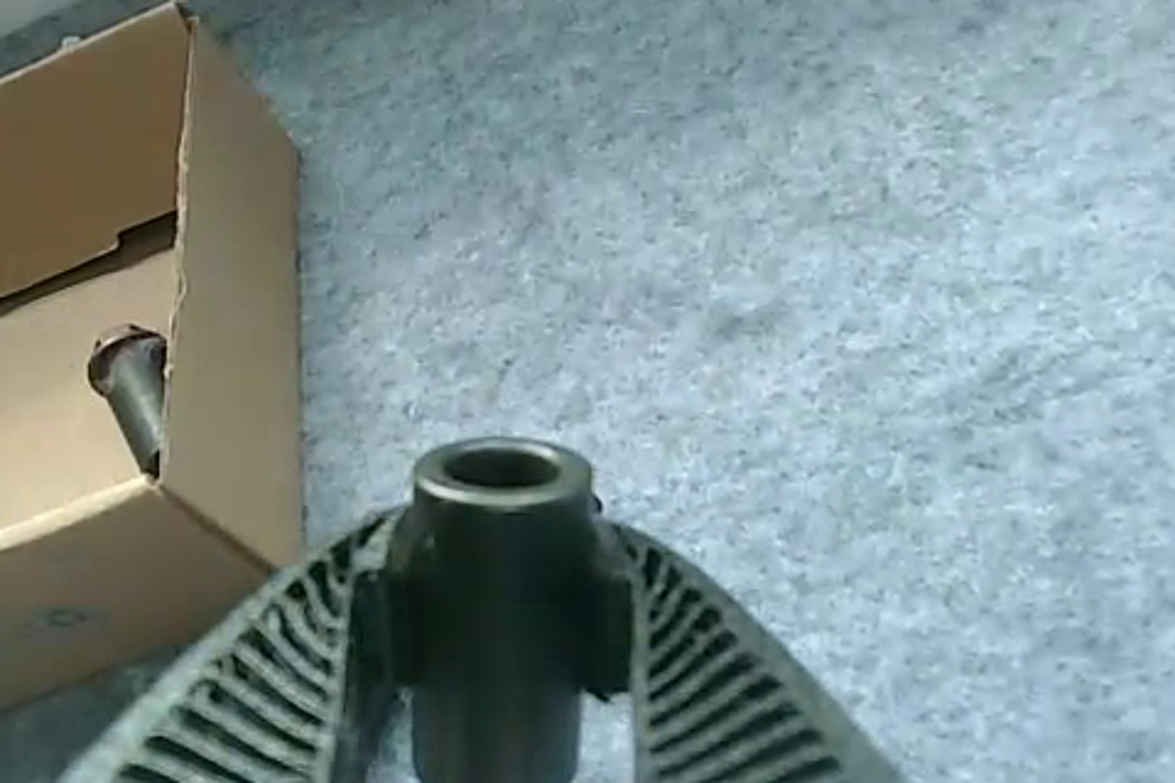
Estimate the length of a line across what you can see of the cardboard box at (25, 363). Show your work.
True size ≈ 15.8 cm
Edge pixels: (21, 71), (30, 695)
Size in the image = √((30 − 21)² + (695 − 71)²) = 624 px
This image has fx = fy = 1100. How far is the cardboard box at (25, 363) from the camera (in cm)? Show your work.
Depth = focal length × true size ÷ size in the image = 1100 × 15.8 ÷ 624 = 27.9 cm
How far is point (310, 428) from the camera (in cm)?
26.0
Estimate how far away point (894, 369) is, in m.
0.21
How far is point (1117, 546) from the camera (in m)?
0.18
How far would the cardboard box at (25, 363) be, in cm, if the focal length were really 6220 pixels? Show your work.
Depth = focal length × true size ÷ size in the image = 6220 × 15.8 ÷ 624 = 157.5 cm
